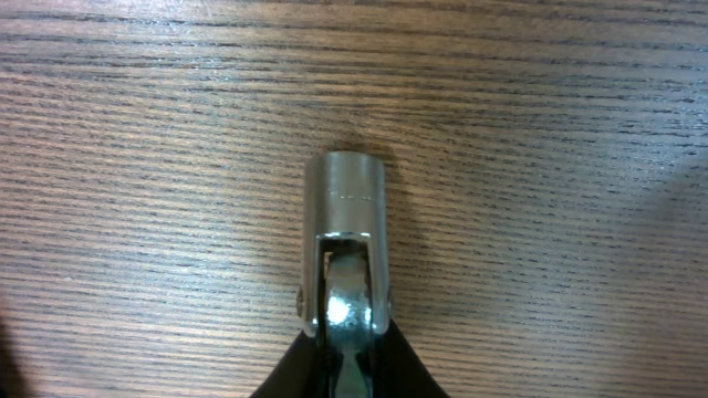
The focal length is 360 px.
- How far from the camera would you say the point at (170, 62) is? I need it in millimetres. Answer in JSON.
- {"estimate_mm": 72}
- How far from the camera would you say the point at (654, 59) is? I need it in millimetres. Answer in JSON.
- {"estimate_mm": 74}
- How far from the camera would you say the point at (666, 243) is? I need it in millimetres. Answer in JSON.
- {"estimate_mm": 91}
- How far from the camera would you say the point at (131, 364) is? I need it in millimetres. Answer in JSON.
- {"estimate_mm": 103}
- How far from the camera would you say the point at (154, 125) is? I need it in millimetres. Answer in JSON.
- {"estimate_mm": 77}
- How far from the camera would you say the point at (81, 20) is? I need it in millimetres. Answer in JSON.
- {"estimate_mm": 69}
